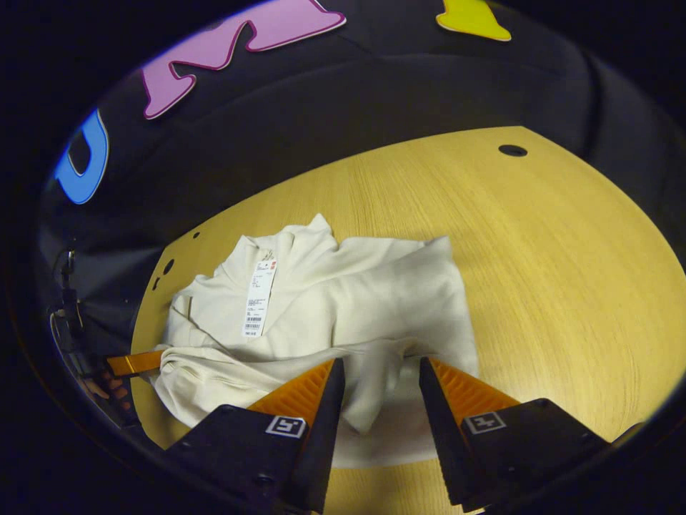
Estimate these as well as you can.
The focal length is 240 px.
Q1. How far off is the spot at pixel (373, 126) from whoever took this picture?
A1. ~38.7cm.

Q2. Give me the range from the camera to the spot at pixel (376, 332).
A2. ~18.6cm.

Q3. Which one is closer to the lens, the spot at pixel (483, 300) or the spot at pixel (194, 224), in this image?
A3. The spot at pixel (483, 300).

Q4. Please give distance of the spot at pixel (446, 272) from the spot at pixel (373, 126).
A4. ~37.3cm.

